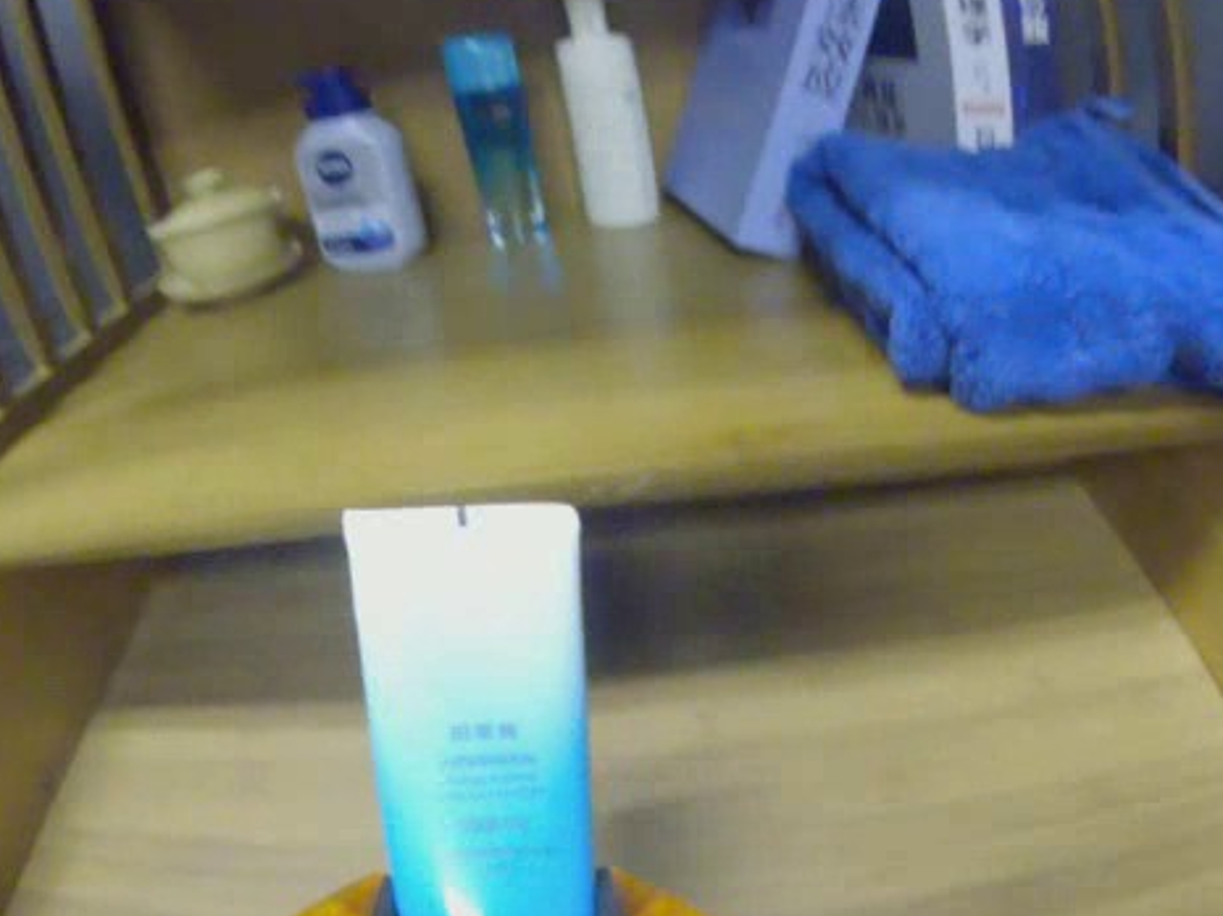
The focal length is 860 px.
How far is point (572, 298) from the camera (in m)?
0.369
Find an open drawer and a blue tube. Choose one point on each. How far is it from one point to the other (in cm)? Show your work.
Open drawer: at (908, 767), depth ≈ 26.8 cm
Blue tube: at (472, 767), depth ≈ 12.9 cm
Difference across the image ≈ 15.2 cm
Depth difference = 26.8 - 12.9 = 13.9 cm
Straight-line distance = √(difference across the image² + depth difference²) = √(15.2² + 13.9²) = 20.6 cm
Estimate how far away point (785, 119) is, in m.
0.320
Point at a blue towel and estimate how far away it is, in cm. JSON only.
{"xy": [1053, 267], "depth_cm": 20.1}
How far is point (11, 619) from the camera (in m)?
0.311
